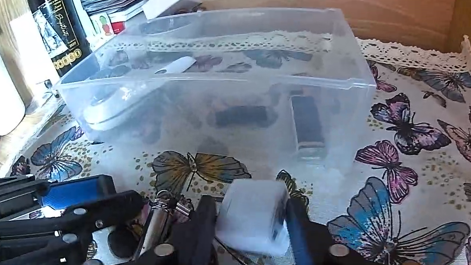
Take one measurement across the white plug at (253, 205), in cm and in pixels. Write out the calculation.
Actual size ≈ 3.8 cm
Edge pixels: (252, 253), (255, 179)
Apparent size = sqrt((255 - 252)^2 + (253 - 179)^2) = 74 px
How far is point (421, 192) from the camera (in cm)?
14.2
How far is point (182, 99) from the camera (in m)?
0.150
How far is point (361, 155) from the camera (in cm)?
17.3
